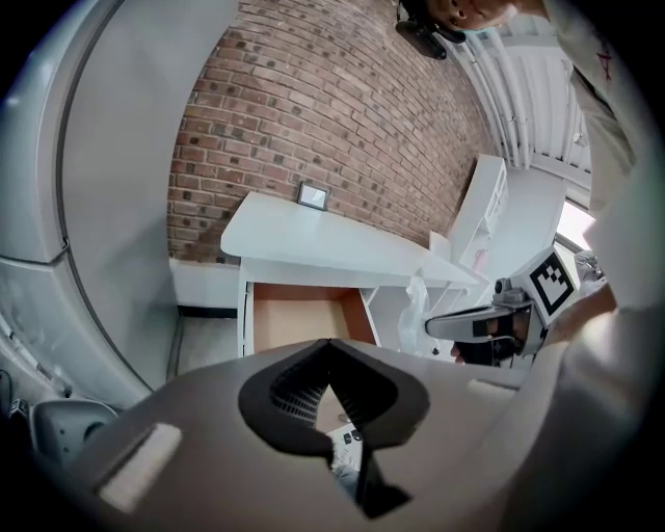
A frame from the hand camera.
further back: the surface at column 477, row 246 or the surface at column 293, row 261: The surface at column 477, row 246.
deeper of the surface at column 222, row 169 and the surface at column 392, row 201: The surface at column 392, row 201.
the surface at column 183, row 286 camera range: 0.646 m.
